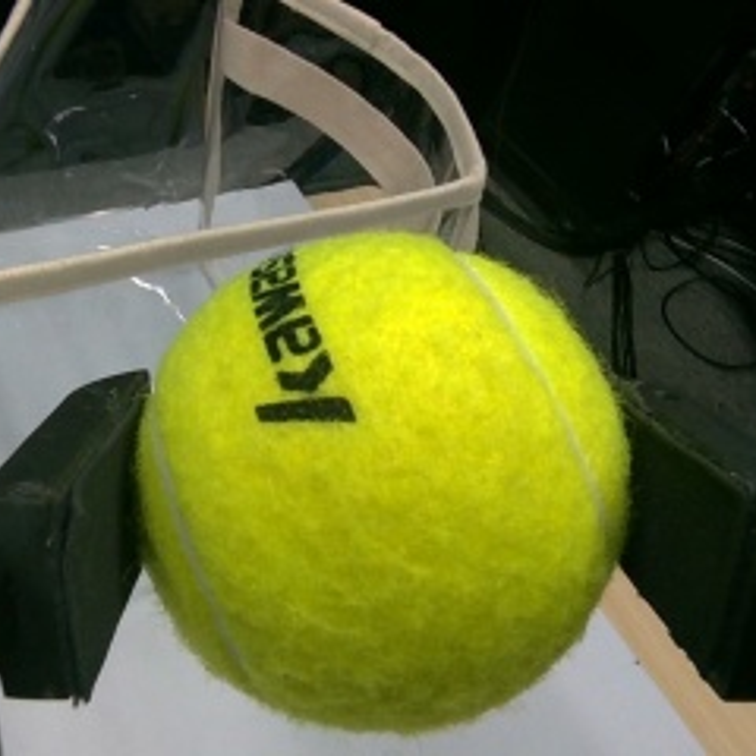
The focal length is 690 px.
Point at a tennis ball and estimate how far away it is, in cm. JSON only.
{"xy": [385, 458], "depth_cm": 6.9}
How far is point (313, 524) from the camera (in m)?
0.070
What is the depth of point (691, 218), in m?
1.741
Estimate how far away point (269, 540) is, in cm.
7.2
